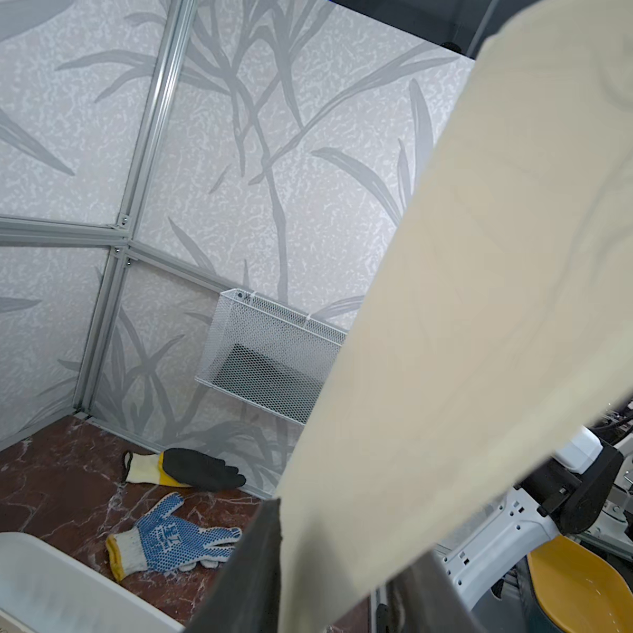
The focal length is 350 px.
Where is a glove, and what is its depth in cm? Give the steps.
Location: (165, 544)
Edges: (166, 495), (178, 569)
Size in the image = sqrt((178 - 166)^2 + (569 - 495)^2) = 75 px
Real size: about 13.1 cm
Depth = focal length * real size / size in the image = 350 * 13.1 / 75 = 61.1 cm
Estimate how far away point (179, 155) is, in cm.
76.8
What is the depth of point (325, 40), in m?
0.713
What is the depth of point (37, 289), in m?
0.639
